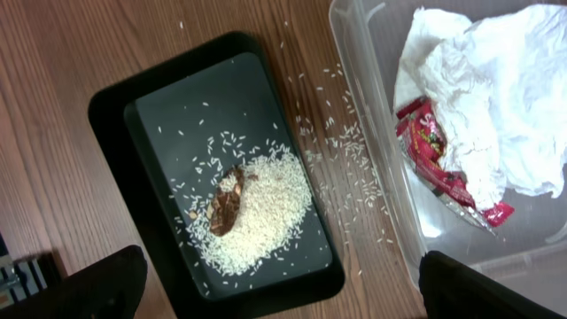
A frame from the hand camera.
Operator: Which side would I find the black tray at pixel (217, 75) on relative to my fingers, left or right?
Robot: left
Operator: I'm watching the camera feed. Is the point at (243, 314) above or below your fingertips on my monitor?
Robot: below
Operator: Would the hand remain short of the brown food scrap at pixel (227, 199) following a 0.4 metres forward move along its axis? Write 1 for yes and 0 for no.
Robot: 0
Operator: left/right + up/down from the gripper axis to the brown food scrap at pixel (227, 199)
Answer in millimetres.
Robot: 59 millimetres left, 94 millimetres down
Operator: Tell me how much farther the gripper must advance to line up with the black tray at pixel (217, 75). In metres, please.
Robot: 0.234 metres
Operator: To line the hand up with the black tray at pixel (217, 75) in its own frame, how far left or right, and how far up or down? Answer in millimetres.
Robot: 69 millimetres left, 21 millimetres up
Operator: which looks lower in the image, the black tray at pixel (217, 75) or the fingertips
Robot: the fingertips
